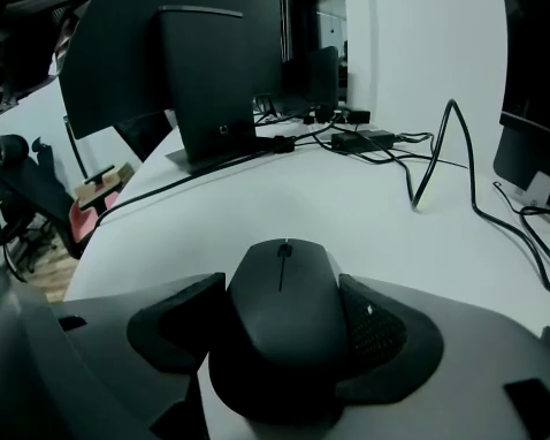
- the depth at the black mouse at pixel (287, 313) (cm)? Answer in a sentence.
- In camera coordinates, the black mouse at pixel (287, 313) has a depth of 7.9 centimeters.
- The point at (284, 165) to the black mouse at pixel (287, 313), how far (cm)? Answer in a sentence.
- The 3D distance between the point at (284, 165) and the black mouse at pixel (287, 313) comes to 23.3 centimeters.
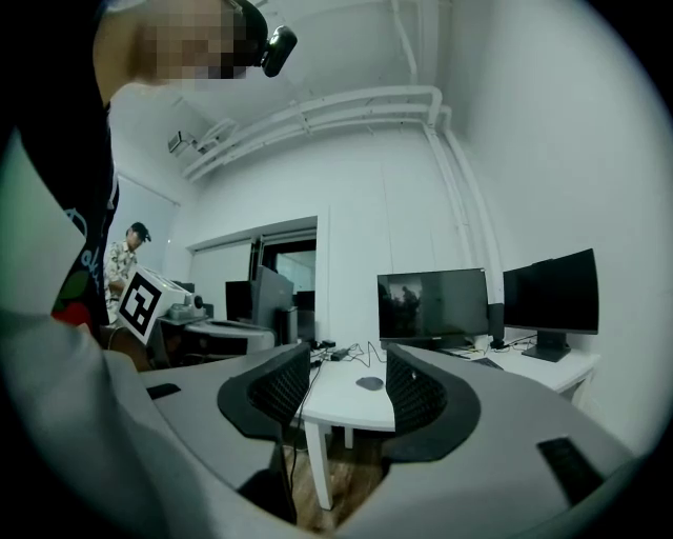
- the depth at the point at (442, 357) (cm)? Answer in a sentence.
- In camera coordinates, the point at (442, 357) has a depth of 8.0 centimeters.
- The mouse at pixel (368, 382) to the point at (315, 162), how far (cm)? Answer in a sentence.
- The 3D distance between the mouse at pixel (368, 382) and the point at (315, 162) comes to 178.2 centimeters.
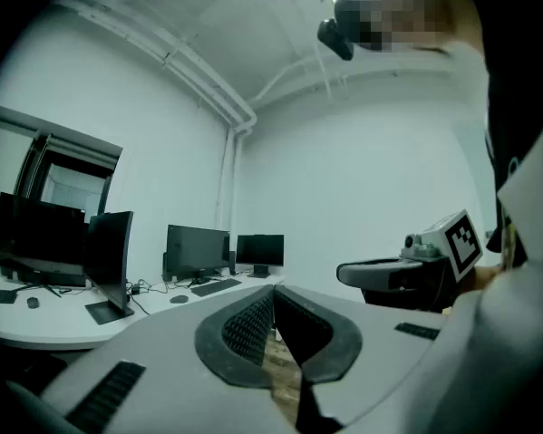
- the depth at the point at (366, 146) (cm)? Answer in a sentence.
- In camera coordinates, the point at (366, 146) has a depth of 126.9 centimeters.
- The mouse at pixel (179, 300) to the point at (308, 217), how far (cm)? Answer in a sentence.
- The 3D distance between the mouse at pixel (179, 300) and the point at (308, 217) comes to 130.8 centimeters.
